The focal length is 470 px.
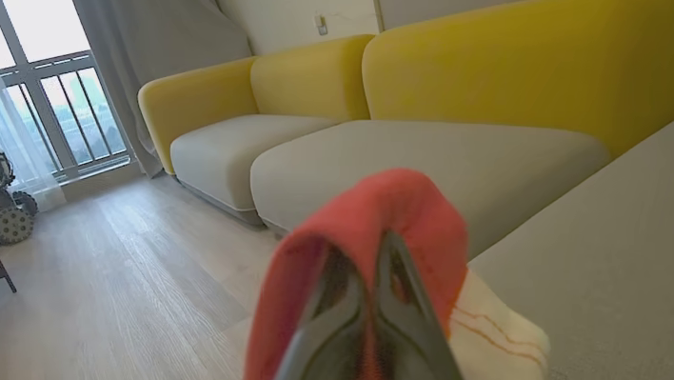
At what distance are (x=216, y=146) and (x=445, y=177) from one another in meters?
1.42

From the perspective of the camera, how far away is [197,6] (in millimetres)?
3533

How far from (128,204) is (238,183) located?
1.38 metres

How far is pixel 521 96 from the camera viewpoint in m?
1.33

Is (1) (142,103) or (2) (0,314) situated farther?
(1) (142,103)

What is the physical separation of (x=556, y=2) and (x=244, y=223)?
153.2 centimetres

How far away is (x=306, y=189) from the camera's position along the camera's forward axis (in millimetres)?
1417

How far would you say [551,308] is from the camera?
20.55 inches

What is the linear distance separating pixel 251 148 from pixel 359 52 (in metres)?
0.64

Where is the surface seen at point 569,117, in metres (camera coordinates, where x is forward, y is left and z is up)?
(1.212, -0.630, 0.198)

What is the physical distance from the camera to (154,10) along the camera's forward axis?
3.46m

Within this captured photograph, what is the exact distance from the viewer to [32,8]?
326.3cm

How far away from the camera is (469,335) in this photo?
0.322 ft

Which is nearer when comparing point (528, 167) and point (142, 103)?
point (528, 167)

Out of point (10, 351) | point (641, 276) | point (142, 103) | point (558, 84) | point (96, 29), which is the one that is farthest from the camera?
point (96, 29)

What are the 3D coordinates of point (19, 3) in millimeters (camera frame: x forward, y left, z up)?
(3216, 2094, 1236)

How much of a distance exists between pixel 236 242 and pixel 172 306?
426 millimetres

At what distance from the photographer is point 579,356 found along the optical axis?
1.503ft

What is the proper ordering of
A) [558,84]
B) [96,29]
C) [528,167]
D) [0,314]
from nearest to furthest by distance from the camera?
[528,167]
[558,84]
[0,314]
[96,29]

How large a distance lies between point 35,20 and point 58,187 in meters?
1.13

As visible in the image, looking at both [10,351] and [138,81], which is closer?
[10,351]

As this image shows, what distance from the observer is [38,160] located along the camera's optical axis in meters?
3.37

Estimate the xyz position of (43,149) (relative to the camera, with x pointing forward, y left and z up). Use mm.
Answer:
(3395, 2028, 285)
